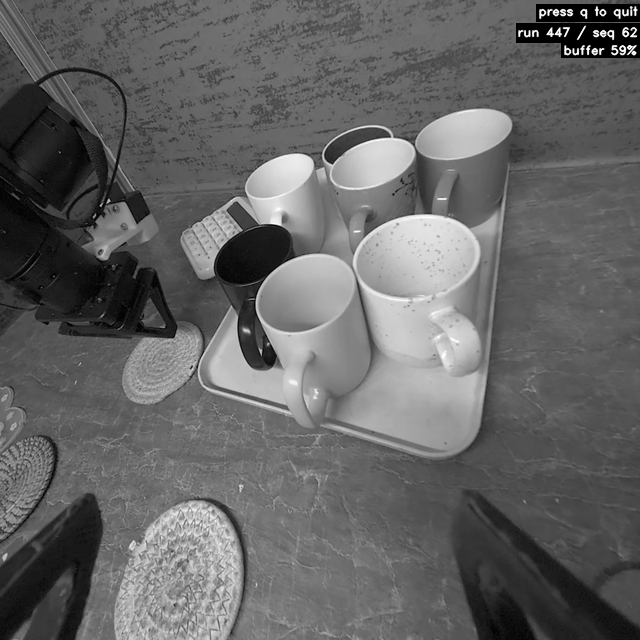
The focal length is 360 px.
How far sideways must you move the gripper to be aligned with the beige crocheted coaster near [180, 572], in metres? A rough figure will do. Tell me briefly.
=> From here, 0.07m to the left.
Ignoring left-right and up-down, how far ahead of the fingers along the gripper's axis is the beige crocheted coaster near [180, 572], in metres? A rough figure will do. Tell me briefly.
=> It's 0.10m.
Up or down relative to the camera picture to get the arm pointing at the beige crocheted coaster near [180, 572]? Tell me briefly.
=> Looks like down.
